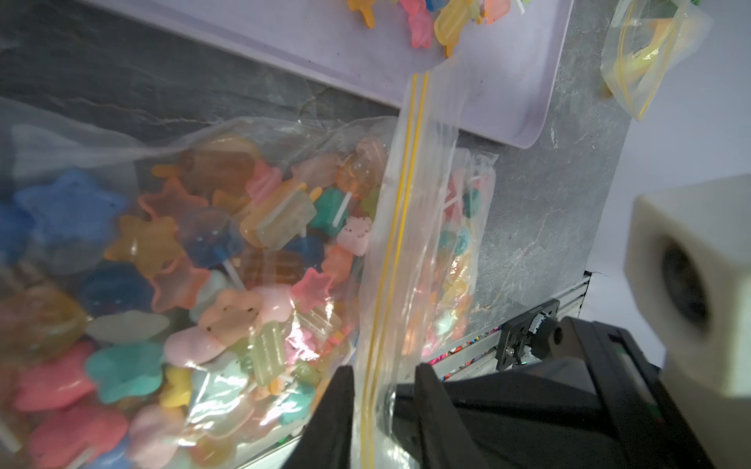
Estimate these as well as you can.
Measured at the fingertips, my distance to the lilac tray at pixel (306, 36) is 0.137 metres.
